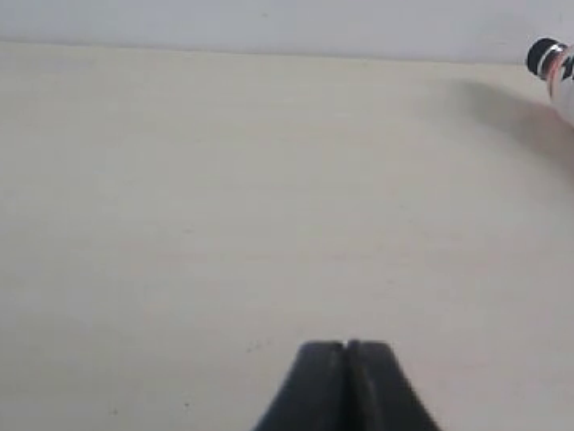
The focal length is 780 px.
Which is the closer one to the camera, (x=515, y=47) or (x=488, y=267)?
(x=488, y=267)

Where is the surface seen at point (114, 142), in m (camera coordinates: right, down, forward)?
(-0.115, -0.049, 0.533)

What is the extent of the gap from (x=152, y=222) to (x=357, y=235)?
0.12 meters

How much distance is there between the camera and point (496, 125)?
0.58 meters

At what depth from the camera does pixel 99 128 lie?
1.802 feet

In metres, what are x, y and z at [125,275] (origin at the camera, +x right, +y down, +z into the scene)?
(-0.084, 0.031, 0.420)

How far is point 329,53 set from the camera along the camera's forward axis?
670 mm

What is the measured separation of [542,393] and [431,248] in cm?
11.4

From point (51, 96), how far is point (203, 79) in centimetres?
11.3

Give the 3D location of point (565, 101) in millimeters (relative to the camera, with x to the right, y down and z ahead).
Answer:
(201, -82, 554)

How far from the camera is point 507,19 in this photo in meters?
0.65

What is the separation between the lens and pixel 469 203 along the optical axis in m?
0.49

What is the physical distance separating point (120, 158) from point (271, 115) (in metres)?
0.12

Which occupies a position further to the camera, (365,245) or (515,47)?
(515,47)

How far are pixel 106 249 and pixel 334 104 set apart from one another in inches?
9.13

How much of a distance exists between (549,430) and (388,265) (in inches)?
4.99

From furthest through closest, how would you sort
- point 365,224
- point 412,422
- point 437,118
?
1. point 437,118
2. point 365,224
3. point 412,422

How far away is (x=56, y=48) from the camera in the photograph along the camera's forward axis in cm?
65.9

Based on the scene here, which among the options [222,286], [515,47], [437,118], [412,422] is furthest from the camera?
[515,47]

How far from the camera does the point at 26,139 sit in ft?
1.75

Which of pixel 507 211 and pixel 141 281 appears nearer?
pixel 141 281

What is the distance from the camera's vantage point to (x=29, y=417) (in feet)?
1.12

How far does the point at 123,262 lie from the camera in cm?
42.8
